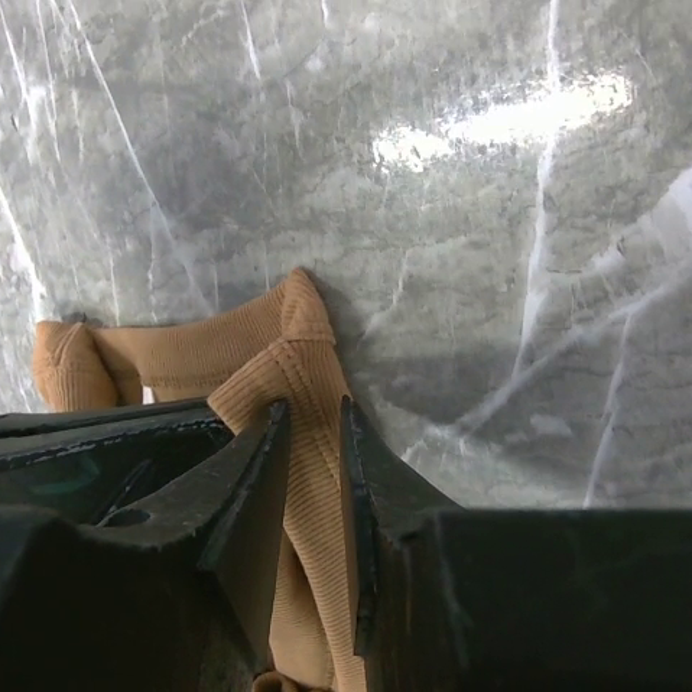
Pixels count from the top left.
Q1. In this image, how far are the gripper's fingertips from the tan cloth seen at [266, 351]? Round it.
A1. 2 cm

